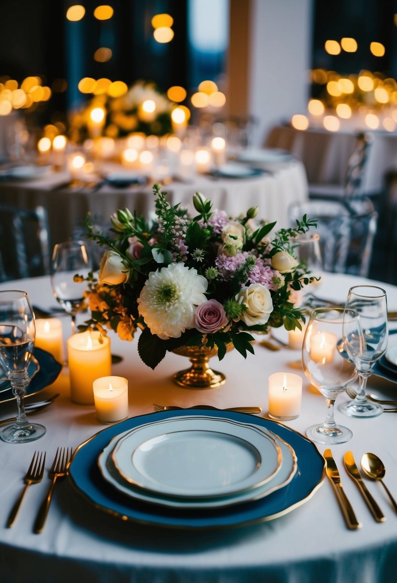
the white dinner plate at (200, 503)-to-spot at pixel (52, 372) depth gap: 0.4m
the gold rimmed plate at (196, 516)-to-gold fork at (207, 406) depth gap: 0.3m
the wine glass at (329, 366) distance from lens: 1.4m
